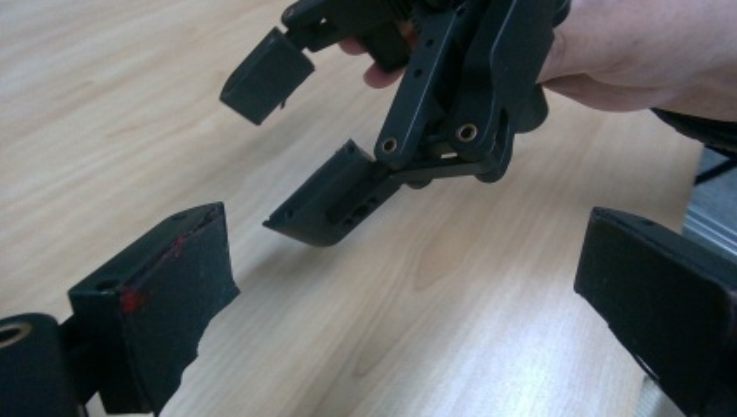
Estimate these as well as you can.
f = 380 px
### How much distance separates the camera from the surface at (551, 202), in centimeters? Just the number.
26.8

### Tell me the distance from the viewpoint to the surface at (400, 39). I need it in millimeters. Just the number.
162

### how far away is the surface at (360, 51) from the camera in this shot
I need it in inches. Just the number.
6.8

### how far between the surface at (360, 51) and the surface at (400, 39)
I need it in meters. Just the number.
0.020

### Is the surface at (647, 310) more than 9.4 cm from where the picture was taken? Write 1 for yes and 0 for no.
0

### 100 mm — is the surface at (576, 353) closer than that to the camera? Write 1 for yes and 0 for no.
0

